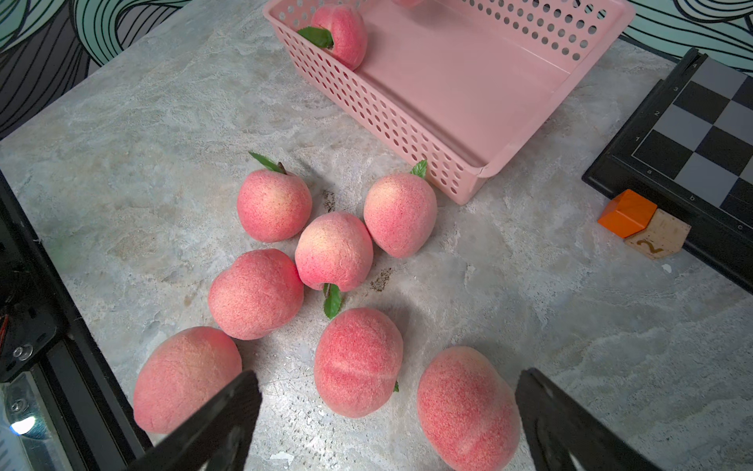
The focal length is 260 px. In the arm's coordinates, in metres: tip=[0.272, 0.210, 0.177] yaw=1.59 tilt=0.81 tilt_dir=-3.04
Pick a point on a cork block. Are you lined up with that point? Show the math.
Cork block: at (660, 241)
Where the gripper would land if lowered straight down: (395, 357)
Gap right in the picture ≈ 0.246 m
Gap up in the picture ≈ 0.095 m
Picture right, in the arm's axes = (cos(yaw), sin(yaw)) = (cos(1.59), sin(1.59)) = (-0.019, 1.000)
Picture up, in the arm's axes = (-sin(yaw), cos(yaw)) = (-1.000, -0.019)
Move = gap right × picture right + gap up × picture up = 0.246 × (-0.019, 1.000) + 0.095 × (-1.000, -0.019) = (-0.100, 0.244) m
New position = tip + move = (0.272, 0.210) + (-0.100, 0.244) = (0.172, 0.454) m
Distance to move = √((-0.100)² + 0.244²) = 0.264 m
Lined up (within 0.02 m)? 0.264 ≥ 0.02, so no
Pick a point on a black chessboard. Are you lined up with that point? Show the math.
Black chessboard: at (678, 154)
Where the gripper would land if lowered straight down: (395, 357)
Gap right in the picture ≈ 0.279 m
Gap up in the picture ≈ 0.175 m
Picture right, in the arm's axes = (cos(yaw), sin(yaw)) = (cos(1.59), sin(1.59)) = (-0.019, 1.000)
Picture up, in the arm's axes = (-sin(yaw), cos(yaw)) = (-1.000, -0.019)
Move = gap right × picture right + gap up × picture up = 0.279 × (-0.019, 1.000) + 0.175 × (-1.000, -0.019) = (-0.180, 0.276) m
New position = tip + move = (0.272, 0.210) + (-0.180, 0.276) = (0.092, 0.486) m
Distance to move = √((-0.180)² + 0.276²) = 0.330 m
Lined up (within 0.02 m)? 0.330 ≥ 0.02, so no
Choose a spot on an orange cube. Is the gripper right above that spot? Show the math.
Orange cube: at (626, 216)
Where the gripper would land if lowered straight down: (395, 357)
Gap right in the picture ≈ 0.223 m
Gap up in the picture ≈ 0.119 m
Picture right, in the arm's axes = (cos(yaw), sin(yaw)) = (cos(1.59), sin(1.59)) = (-0.019, 1.000)
Picture up, in the arm's axes = (-sin(yaw), cos(yaw)) = (-1.000, -0.019)
Move = gap right × picture right + gap up × picture up = 0.223 × (-0.019, 1.000) + 0.119 × (-1.000, -0.019) = (-0.123, 0.221) m
New position = tip + move = (0.272, 0.210) + (-0.123, 0.221) = (0.149, 0.431) m
Distance to move = √((-0.123)² + 0.221²) = 0.253 m
Lined up (within 0.02 m)? 0.253 ≥ 0.02, so no
